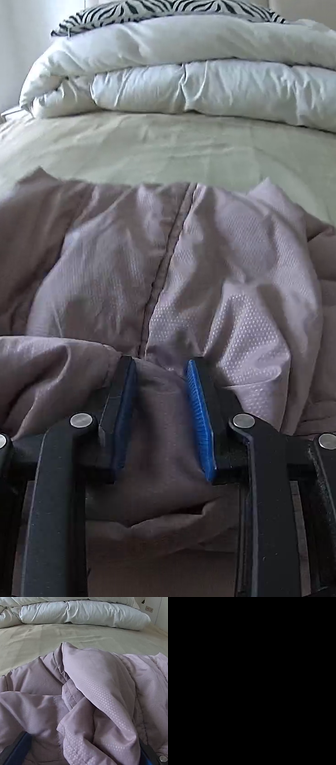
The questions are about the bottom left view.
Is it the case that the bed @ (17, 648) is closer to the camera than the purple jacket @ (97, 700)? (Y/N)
N
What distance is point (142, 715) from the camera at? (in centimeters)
12.1 cm
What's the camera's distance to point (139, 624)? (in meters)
0.627 m
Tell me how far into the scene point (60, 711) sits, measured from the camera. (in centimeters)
11.9 cm
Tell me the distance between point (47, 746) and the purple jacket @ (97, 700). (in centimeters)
6.4 cm
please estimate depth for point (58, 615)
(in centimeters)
55.1 cm
